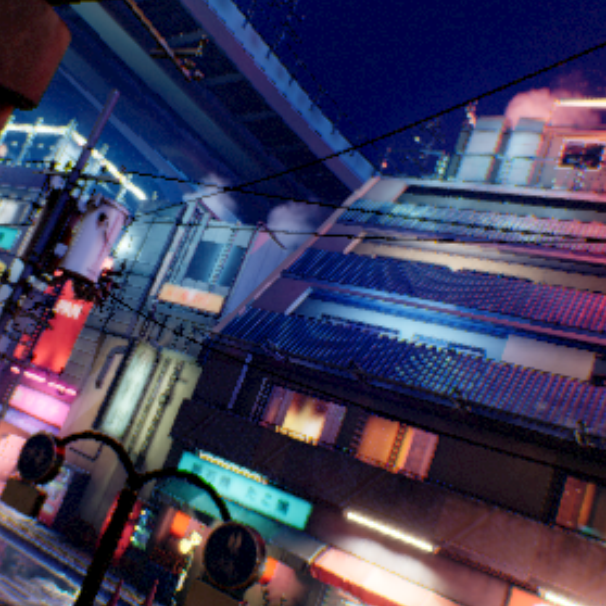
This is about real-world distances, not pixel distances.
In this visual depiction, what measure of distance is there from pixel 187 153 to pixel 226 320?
29.6 m

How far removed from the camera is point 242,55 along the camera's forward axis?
1516 inches

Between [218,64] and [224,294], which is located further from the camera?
[218,64]

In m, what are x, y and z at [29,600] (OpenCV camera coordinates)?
(-5.88, 6.32, 14.20)

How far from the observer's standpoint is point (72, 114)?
54.5 meters

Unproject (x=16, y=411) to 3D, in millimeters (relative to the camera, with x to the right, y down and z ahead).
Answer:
(-11748, 4389, 26843)

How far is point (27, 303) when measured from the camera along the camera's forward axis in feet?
75.6

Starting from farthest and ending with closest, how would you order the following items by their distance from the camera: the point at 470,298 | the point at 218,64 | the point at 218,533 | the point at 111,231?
the point at 218,64 > the point at 470,298 > the point at 111,231 > the point at 218,533

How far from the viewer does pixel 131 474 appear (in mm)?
6693

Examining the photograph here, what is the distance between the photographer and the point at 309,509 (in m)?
18.6

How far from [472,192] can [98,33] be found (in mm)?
22729

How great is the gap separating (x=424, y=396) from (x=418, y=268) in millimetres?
5865

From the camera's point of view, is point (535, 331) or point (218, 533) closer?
point (218, 533)

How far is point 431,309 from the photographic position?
20.7 m

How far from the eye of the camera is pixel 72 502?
76.1 ft

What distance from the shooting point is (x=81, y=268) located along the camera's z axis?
12730mm

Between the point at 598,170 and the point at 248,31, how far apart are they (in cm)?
2112

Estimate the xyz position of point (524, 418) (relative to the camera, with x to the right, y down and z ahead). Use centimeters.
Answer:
(444, 236, 1547)

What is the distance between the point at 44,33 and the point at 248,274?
15.4 meters

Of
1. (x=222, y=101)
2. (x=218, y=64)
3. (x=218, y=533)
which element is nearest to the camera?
(x=218, y=533)

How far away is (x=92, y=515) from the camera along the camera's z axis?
2315cm

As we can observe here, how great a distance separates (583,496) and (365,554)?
17.0 feet

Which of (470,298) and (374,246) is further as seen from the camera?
(374,246)
